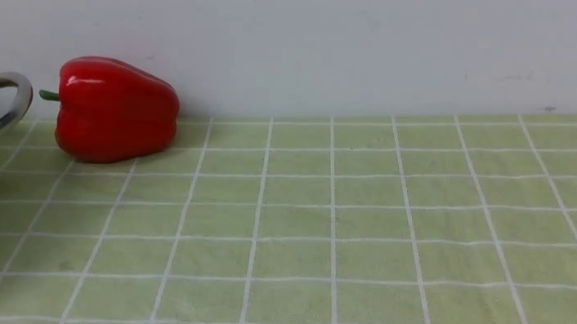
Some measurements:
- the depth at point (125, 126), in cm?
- Estimated at 49.0 cm.
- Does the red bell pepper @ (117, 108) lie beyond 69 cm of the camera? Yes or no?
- No.
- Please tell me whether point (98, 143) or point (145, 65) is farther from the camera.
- Point (145, 65) is further away.
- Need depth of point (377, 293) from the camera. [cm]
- It's 36.1 cm away.
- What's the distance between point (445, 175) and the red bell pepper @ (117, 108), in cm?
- That's roughly 21.5 cm.
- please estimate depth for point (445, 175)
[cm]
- The camera is 47.0 cm from point (445, 175).
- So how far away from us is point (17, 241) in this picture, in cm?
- About 40.8 cm from the camera.
